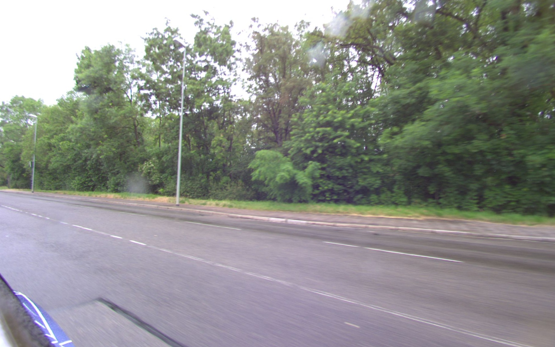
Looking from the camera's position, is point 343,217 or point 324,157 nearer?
point 343,217

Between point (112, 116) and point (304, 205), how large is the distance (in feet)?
64.7

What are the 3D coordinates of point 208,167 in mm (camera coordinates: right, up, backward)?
(-5392, 488, -22811)

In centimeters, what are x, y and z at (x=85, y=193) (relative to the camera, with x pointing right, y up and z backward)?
(-2119, -212, -3204)

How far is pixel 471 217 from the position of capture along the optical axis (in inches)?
486

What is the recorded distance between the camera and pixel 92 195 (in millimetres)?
30281

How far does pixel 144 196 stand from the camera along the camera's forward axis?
81.3 ft

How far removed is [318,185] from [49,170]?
146 ft

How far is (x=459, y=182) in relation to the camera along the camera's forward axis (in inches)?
547

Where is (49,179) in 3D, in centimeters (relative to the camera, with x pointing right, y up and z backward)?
(-3376, -91, -4269)

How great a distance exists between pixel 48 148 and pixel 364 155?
43.5m

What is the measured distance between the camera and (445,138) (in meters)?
14.8

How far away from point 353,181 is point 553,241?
8.49 metres

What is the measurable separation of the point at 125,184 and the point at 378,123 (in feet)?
85.3

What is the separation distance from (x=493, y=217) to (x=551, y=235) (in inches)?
112

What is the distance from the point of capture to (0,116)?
53240 mm

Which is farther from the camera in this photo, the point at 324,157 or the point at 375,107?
the point at 324,157

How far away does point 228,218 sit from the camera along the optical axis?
43.8ft

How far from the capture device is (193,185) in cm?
2397

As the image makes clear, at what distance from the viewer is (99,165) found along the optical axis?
112 ft

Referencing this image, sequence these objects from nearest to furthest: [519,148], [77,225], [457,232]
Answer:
[77,225]
[457,232]
[519,148]

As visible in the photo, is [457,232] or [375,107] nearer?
[457,232]

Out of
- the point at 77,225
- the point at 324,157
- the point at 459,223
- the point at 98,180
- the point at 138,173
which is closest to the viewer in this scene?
the point at 77,225
